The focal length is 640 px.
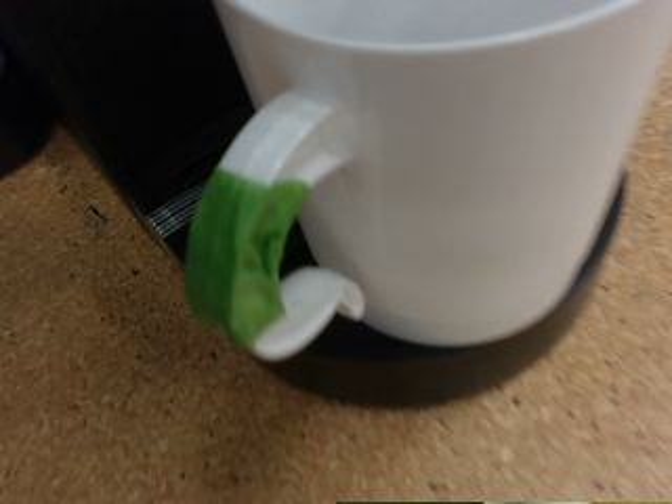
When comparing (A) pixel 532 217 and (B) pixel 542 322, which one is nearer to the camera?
(A) pixel 532 217

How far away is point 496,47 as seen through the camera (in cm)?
7.0

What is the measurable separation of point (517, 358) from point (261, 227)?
97 mm

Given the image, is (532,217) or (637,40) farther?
(532,217)

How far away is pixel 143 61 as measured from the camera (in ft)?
0.55

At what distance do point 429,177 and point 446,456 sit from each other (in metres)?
0.09

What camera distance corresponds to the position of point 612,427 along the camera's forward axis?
156mm

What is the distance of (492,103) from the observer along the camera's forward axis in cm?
7.8

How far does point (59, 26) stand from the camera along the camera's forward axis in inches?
5.81

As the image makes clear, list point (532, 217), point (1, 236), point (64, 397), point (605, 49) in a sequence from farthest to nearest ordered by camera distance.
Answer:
point (1, 236), point (64, 397), point (532, 217), point (605, 49)

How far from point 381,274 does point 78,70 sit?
94mm

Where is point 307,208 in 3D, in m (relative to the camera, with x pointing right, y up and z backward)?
(-0.007, 0.008, -0.115)

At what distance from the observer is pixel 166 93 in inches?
6.93

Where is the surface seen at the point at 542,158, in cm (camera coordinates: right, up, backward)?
(2.7, 1.3, -8.9)

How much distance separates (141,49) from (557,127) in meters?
0.12

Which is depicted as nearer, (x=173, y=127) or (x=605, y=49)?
(x=605, y=49)

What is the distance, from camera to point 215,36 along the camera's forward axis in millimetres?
174

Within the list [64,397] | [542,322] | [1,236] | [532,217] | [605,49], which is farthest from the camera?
[1,236]

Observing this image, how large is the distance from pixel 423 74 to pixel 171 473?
0.13 metres

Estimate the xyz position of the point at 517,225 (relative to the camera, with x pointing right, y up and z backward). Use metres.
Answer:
(0.027, 0.004, -0.103)

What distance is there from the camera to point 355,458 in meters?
0.16

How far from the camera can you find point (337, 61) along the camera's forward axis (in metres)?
0.08

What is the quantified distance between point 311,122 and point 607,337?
121 millimetres
